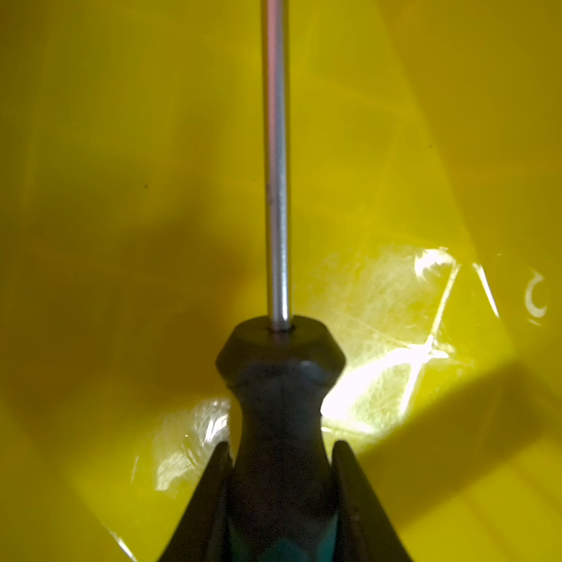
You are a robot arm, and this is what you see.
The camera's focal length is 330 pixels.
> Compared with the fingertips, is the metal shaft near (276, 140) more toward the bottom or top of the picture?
top
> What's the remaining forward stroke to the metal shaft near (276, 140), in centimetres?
1.1 centimetres
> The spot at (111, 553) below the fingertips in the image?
yes
